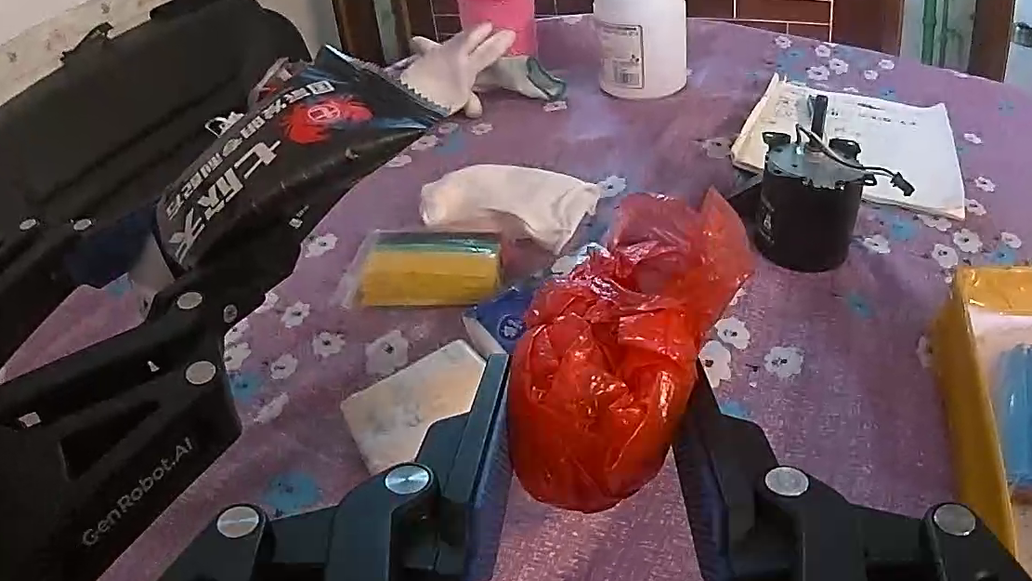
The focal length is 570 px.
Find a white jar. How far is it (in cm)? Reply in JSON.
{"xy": [635, 6], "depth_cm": 47.5}
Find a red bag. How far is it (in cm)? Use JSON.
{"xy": [605, 354], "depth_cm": 10.1}
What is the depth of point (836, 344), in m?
0.251
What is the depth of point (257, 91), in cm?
115.4
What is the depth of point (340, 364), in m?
0.263
